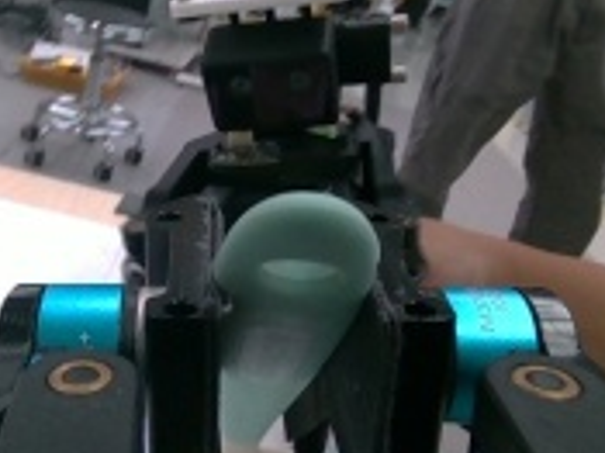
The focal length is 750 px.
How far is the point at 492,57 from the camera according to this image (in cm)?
123.6

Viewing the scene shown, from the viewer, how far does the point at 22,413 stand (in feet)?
0.206

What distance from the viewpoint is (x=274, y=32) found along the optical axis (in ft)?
0.765

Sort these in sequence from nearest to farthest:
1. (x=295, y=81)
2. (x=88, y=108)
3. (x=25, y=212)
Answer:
(x=295, y=81) → (x=25, y=212) → (x=88, y=108)

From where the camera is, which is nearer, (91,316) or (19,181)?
(91,316)

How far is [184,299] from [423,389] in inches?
1.08

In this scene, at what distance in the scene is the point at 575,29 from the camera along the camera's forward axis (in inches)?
49.13

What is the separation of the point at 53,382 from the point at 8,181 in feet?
1.816

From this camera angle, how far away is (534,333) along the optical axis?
3.41 inches

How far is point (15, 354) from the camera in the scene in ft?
0.264

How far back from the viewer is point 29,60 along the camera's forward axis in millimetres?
2798

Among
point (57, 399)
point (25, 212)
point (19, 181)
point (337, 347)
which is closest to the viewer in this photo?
point (57, 399)

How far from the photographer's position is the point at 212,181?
24.4cm

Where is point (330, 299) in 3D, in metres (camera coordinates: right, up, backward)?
(0.003, -0.009, -0.092)

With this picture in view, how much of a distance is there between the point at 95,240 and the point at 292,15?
1.055ft

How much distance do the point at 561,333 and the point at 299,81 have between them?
0.521ft

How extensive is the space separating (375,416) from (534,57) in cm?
125.5

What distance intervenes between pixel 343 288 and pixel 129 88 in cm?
323.5

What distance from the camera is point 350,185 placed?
23.6 cm

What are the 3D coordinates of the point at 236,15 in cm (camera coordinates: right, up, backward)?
(-2.1, 6.7, -23.7)

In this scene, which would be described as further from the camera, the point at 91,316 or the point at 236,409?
the point at 236,409

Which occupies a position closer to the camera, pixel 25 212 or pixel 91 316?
pixel 91 316

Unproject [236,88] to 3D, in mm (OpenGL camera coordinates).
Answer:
(-21, 43, -234)
